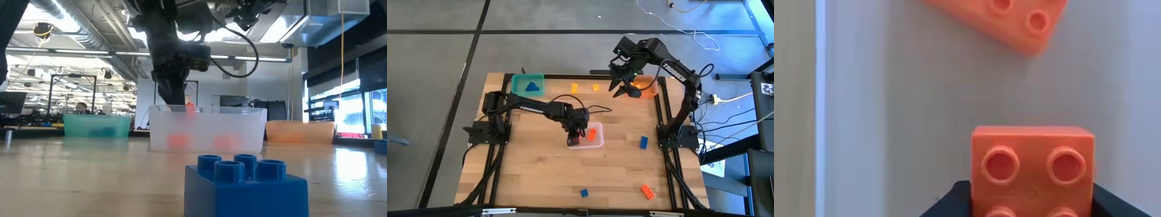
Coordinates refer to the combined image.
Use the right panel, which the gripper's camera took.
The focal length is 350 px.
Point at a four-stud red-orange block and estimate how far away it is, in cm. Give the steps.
Pixel: (1032, 203)
Edges: (971, 187), (1093, 189)
Size in the image = √((1093 - 971)² + (189 - 187)²) = 122 px
Actual size ≈ 3.2 cm
Distance from the camera = focal length · actual size / size in the image = 350 · 3.2 / 122 = 9.2 cm
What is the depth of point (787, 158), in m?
0.147
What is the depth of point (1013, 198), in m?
0.092
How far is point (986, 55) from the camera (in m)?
0.161
